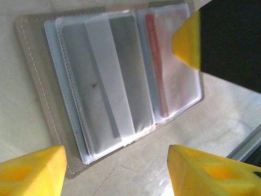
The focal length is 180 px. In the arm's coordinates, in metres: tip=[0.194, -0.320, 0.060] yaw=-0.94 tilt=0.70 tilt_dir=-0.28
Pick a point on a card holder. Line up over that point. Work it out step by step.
Card holder: at (35, 77)
Spot straight below the gripper: (88, 137)
Error right in the image ≈ -0.031 m
Error up in the image ≈ 0.040 m
Image right, in the arm's axes = (cos(yaw), sin(yaw)) = (cos(-0.94), sin(-0.94)) = (0.590, -0.808)
Image up, in the arm's axes = (-sin(yaw), cos(yaw)) = (0.808, 0.590)
Move = error right × image right + error up × image up = -0.031 × (0.590, -0.808) + 0.040 × (0.808, 0.590) = (0.014, 0.049) m
Goal = tip + move = (0.194, -0.320) + (0.014, 0.049) = (0.208, -0.271) m
Distance to move = √(0.014² + 0.049²) = 0.051 m
Lined up before moving (within 0.02 m)? 0.051 ≥ 0.02, so no
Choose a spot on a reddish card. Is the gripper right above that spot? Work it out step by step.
Reddish card: at (154, 54)
Spot straight below the gripper: (88, 137)
Error right in the image ≈ 0.055 m
Error up in the image ≈ 0.059 m
Image right, in the arm's axes = (cos(yaw), sin(yaw)) = (cos(-0.94), sin(-0.94)) = (0.590, -0.808)
Image up, in the arm's axes = (-sin(yaw), cos(yaw)) = (0.808, 0.590)
Move = error right × image right + error up × image up = 0.055 × (0.590, -0.808) + 0.059 × (0.808, 0.590) = (0.080, -0.010) m
Goal = tip + move = (0.194, -0.320) + (0.080, -0.010) = (0.274, -0.330) m
Distance to move = √(0.080² + (-0.010)²) = 0.081 m
Lined up (within 0.02 m)? 0.081 ≥ 0.02, so no
